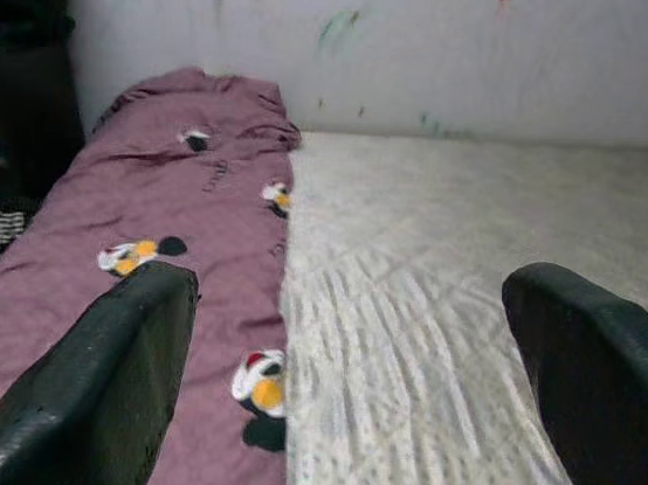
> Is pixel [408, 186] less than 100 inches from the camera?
yes
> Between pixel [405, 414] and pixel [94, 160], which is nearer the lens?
pixel [405, 414]
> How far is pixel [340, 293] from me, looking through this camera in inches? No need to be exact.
about 29 inches
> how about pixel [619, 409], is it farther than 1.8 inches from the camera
yes
